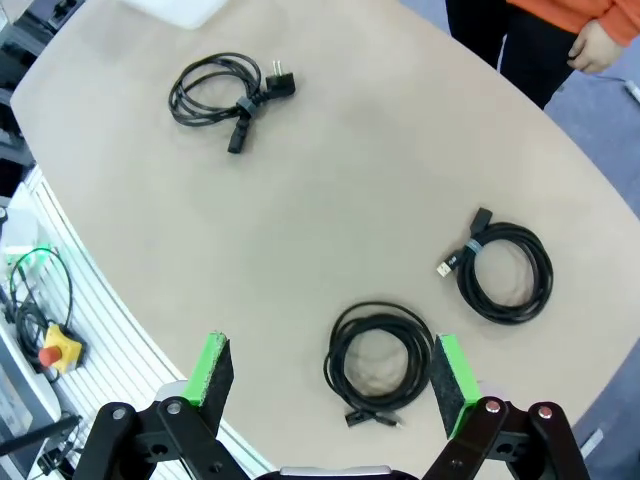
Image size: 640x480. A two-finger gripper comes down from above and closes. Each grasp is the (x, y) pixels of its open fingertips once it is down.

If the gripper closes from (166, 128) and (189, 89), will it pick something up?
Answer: No

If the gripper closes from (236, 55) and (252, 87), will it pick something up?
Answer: No

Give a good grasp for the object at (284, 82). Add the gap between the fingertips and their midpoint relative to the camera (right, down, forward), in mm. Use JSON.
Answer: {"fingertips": [[197, 138], [225, 100]], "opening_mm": 66, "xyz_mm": [-151, -177, 461]}

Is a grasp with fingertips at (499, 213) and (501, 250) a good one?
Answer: Yes

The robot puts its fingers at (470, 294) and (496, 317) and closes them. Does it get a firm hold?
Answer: No

